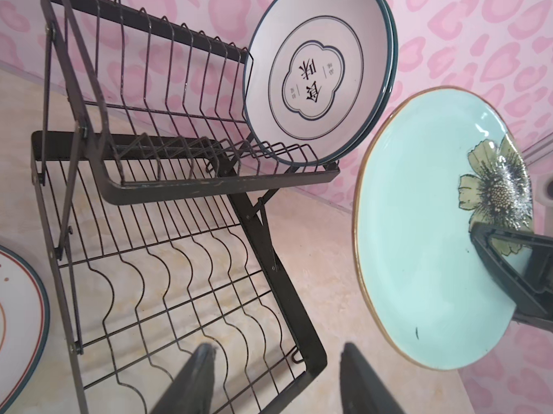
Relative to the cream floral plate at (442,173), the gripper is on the left.
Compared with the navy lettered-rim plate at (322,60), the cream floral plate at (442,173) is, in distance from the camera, closer.
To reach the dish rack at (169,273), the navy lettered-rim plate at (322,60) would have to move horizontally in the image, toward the left.
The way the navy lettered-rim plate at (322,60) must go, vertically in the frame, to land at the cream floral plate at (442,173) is down.
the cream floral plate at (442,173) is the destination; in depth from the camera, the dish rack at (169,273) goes closer
